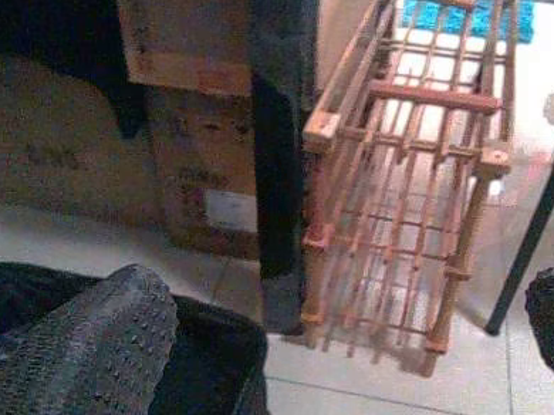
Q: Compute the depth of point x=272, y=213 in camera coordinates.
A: 78.4 centimetres
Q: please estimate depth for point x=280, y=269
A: 85.0 centimetres
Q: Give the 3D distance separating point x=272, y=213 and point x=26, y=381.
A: 71.8 centimetres
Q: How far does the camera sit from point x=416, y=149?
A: 66.0 centimetres
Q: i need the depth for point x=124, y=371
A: 8.0 centimetres
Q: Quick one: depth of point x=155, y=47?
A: 77.6 centimetres
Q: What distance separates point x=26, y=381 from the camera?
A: 6.6 centimetres
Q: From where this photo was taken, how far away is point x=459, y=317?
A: 97.1 centimetres
